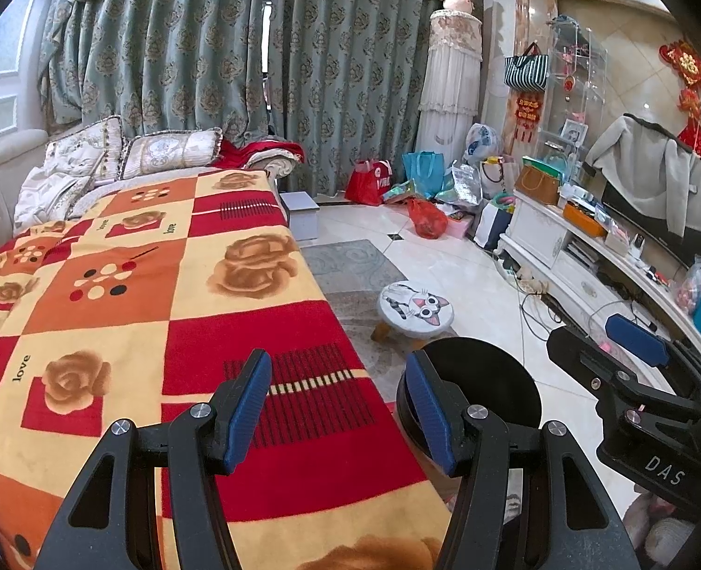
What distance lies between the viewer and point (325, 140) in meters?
1.99

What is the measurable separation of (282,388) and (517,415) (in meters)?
0.32

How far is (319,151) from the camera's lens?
2029 millimetres

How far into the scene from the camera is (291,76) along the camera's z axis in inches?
62.79

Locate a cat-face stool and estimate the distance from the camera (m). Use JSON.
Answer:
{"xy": [415, 303], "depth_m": 0.952}

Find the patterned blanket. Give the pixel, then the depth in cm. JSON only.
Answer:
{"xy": [154, 309], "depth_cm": 34.8}

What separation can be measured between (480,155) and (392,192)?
74.8 centimetres

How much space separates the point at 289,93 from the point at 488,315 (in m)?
1.88

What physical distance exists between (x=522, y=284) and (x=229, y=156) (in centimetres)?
181.9

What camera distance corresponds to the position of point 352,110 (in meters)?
1.93

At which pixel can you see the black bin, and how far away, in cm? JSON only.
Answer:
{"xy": [481, 383], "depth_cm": 40.4}

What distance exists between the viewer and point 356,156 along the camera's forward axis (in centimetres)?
216.0

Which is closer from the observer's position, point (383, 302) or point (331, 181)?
point (383, 302)

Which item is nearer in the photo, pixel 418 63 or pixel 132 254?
pixel 132 254

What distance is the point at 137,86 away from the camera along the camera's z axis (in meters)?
1.11

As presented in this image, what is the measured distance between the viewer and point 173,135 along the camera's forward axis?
1.31 metres

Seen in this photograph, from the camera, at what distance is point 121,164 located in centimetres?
123.2

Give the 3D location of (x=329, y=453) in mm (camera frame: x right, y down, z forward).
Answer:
(-18, 154, 231)

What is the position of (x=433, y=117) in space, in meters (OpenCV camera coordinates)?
(0.664, -1.308, 1.920)

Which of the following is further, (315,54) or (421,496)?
(315,54)
